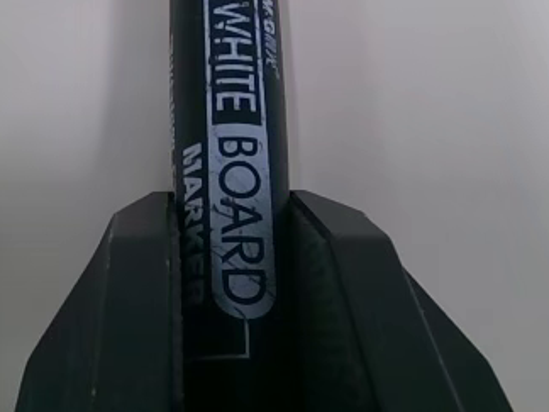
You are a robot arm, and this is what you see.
- the surface at column 377, row 180 compared to the surface at column 282, row 224, nearer: the surface at column 282, row 224
- Euclidean distance the surface at column 199, row 0 to the surface at column 524, row 99: 7.0 cm
- distance camera to the surface at column 524, row 99: 13.5 cm
- sensor-to-surface at column 536, row 178 distance: 12.9 cm
- camera proximity the surface at column 166, row 70 vs the surface at column 202, row 239: the surface at column 202, row 239
- the surface at column 282, row 224–the surface at column 536, row 178 distance: 6.1 cm
- depth at the surface at column 199, row 0: 9.6 cm
- d(the surface at column 166, row 70, the surface at column 377, row 180): 3.9 cm
